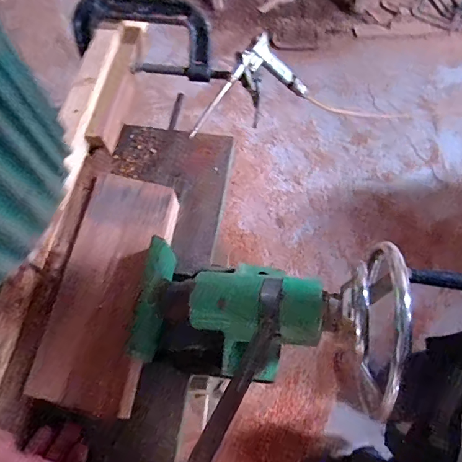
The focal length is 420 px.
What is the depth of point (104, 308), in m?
0.46
